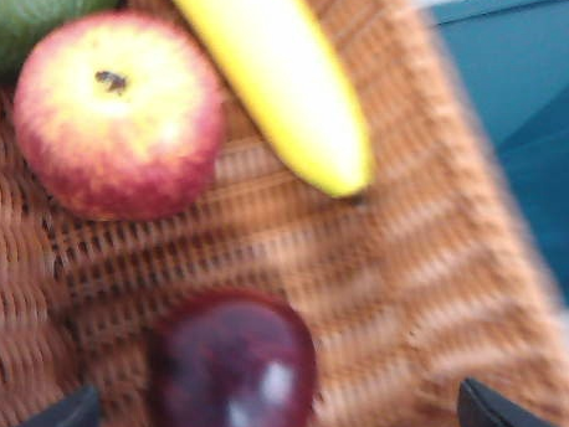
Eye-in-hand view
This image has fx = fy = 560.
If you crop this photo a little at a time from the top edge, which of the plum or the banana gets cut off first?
the banana
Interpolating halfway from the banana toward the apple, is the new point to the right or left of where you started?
left
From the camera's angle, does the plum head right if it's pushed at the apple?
no
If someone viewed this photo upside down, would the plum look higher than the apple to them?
yes
